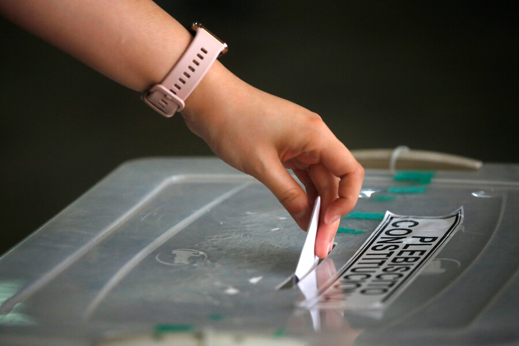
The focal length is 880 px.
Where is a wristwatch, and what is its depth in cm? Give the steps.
Location: (185, 72)
Edge pixels: (157, 110), (213, 35)
Apparent span = sqrt((213 - 157)^2 + (110 - 35)^2) = 94 px
Physical span: about 6.1 cm
Distance from the camera = focal length * physical span / apparent span = 880 * 6.1 / 94 = 57.1 cm
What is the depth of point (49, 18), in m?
0.552
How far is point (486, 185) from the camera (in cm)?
70.6
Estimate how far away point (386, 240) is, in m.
0.593
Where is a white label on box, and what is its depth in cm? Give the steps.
Location: (386, 262)
Edge pixels: (307, 307), (462, 208)
Apparent span = sqrt((462 - 307)^2 + (307 - 208)^2) = 184 px
Physical span: about 11.7 cm
Distance from the camera = focal length * physical span / apparent span = 880 * 11.7 / 184 = 56.0 cm
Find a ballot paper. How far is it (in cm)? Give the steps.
Location: (309, 245)
Edge pixels: (301, 278), (319, 196)
Apparent span = sqrt((319 - 301)^2 + (278 - 196)^2) = 84 px
Physical span: about 5.3 cm
Distance from the camera = focal length * physical span / apparent span = 880 * 5.3 / 84 = 55.5 cm
